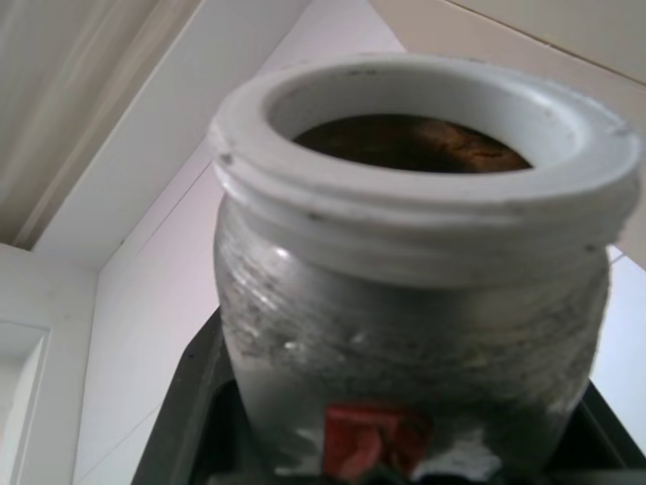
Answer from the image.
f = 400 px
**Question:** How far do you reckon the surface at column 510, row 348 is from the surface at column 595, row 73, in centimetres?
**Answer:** About 27 cm, straight-line.

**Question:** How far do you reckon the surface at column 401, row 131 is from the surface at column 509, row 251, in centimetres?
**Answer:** About 3 cm, straight-line.

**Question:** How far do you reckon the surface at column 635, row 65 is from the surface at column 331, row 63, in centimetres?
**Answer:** About 23 cm, straight-line.

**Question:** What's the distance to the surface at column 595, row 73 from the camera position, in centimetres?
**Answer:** I'd say 25 cm.

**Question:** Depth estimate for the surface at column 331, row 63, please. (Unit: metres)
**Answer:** It's roughly 0.06 m from the lens.

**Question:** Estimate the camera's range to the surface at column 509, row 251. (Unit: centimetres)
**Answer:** Roughly 5 cm from the viewpoint.

